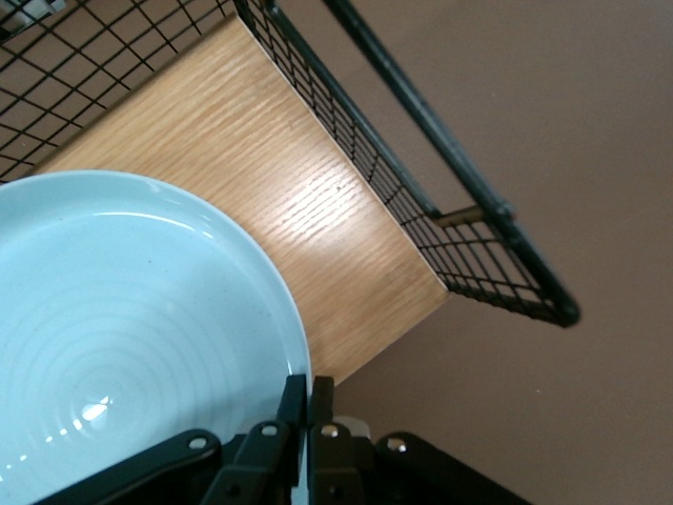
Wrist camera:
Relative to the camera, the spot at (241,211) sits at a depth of 17.2 cm.
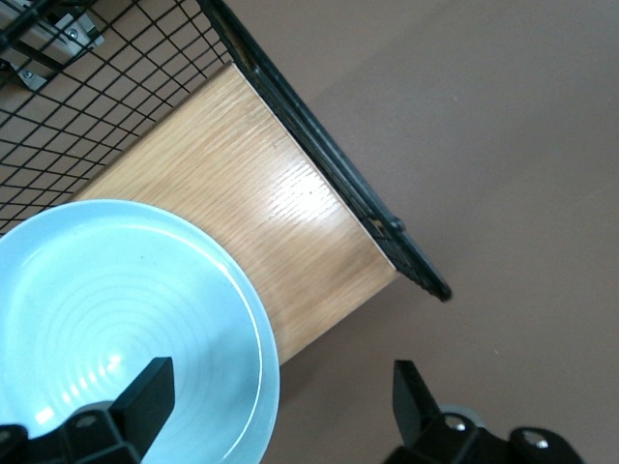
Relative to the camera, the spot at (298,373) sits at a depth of 37.3 cm.
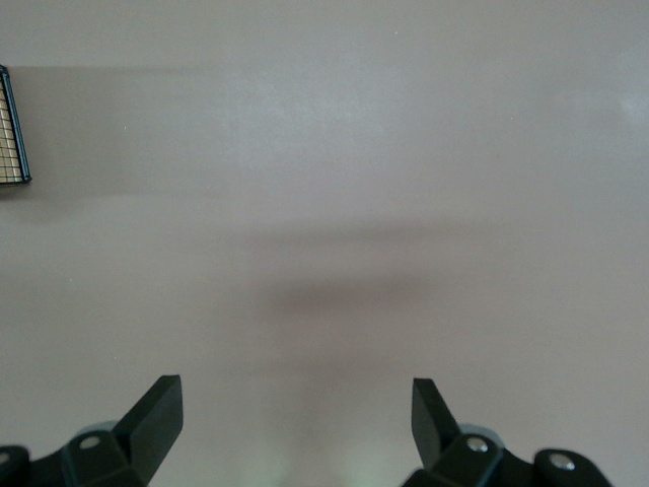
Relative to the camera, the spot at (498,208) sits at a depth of 57.7 cm.
